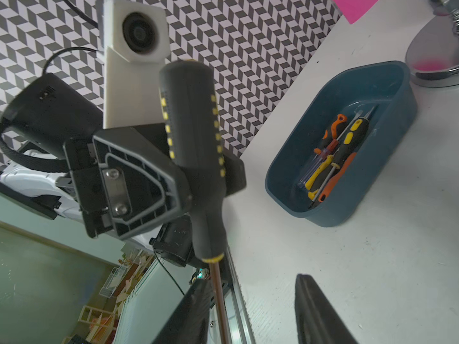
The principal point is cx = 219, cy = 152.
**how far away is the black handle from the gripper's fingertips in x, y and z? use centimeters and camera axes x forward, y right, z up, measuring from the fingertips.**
(-0.9, -1.9, 6.6)

